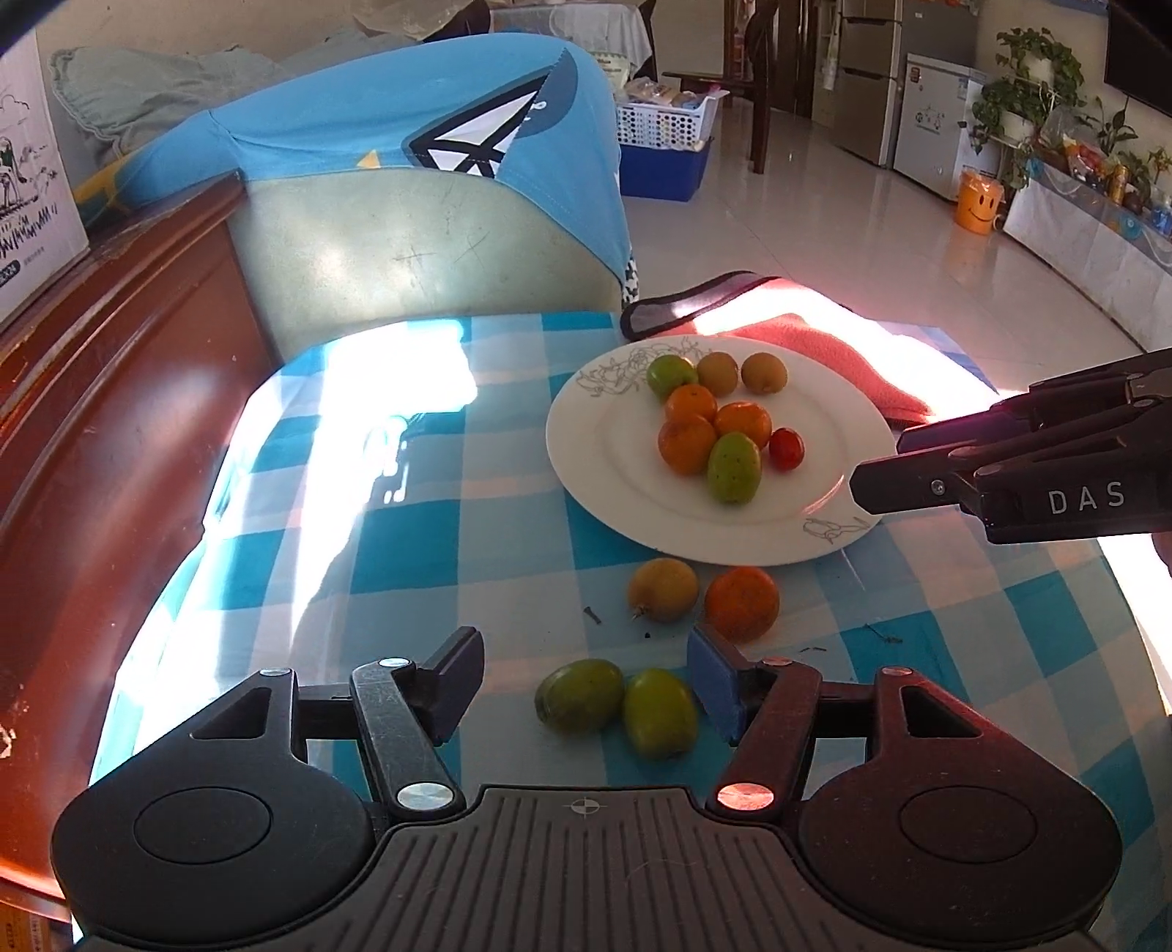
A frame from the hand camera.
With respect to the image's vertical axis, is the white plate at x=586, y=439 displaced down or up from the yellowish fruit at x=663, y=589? Up
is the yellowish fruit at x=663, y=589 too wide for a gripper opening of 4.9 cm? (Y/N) N
